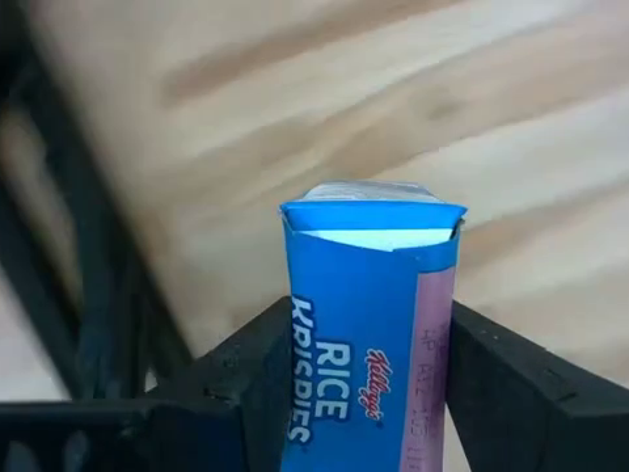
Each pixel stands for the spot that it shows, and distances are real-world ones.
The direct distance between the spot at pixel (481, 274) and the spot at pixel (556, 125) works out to 9.0 centimetres.
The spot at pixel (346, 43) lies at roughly 21.8 centimetres from the camera.
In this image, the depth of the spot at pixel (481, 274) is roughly 24.3 centimetres.
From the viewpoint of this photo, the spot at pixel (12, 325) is 26.4 centimetres away.
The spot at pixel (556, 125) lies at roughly 22.1 centimetres from the camera.
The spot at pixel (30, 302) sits 24.1 centimetres from the camera.
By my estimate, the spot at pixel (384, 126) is 22.7 centimetres from the camera.
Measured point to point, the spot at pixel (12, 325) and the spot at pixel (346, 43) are 25.8 centimetres apart.
